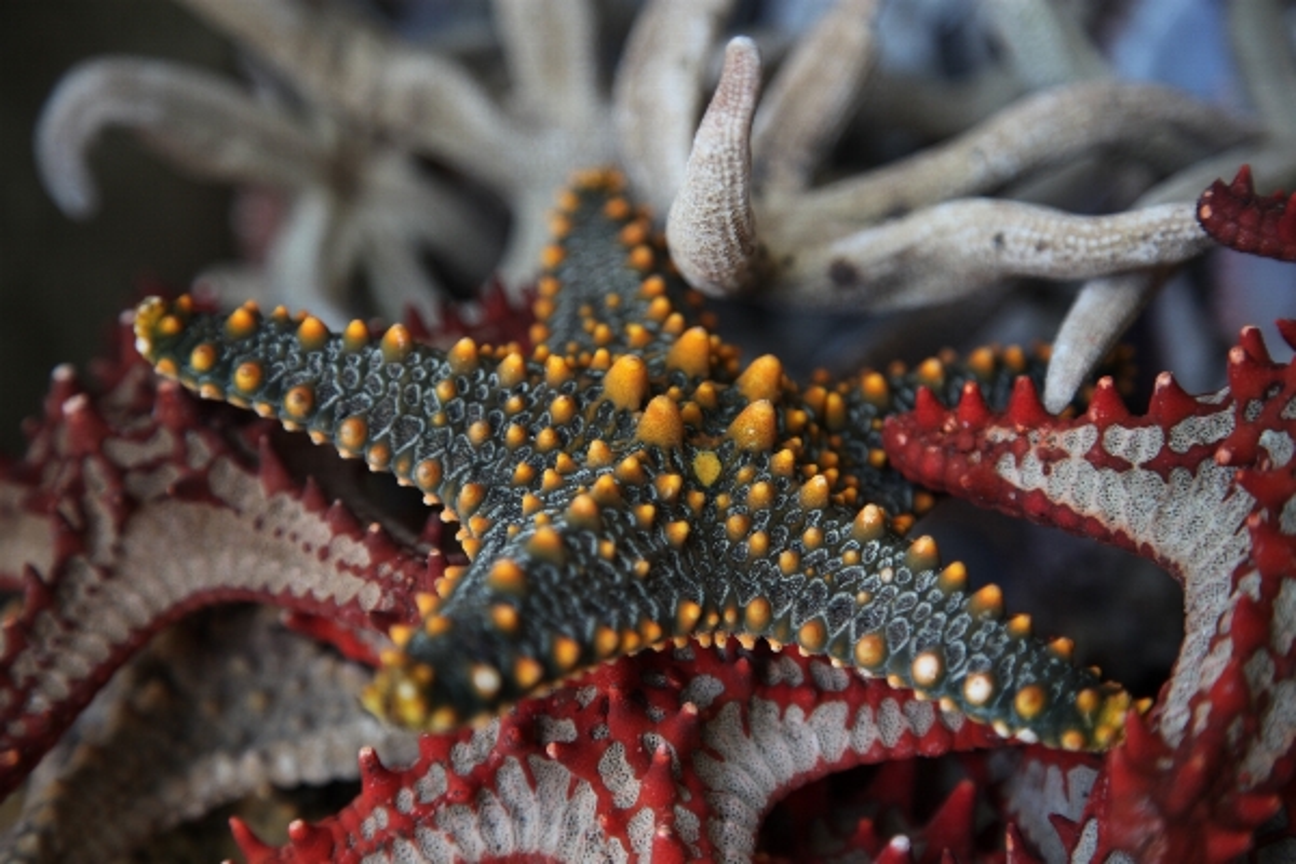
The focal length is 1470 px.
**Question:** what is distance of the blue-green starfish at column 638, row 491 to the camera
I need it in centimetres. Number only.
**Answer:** 17.0

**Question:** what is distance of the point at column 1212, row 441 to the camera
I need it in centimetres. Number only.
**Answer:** 17.0

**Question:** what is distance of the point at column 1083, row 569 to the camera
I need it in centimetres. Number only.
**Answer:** 23.0

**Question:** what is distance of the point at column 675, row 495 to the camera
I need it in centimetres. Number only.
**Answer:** 17.2

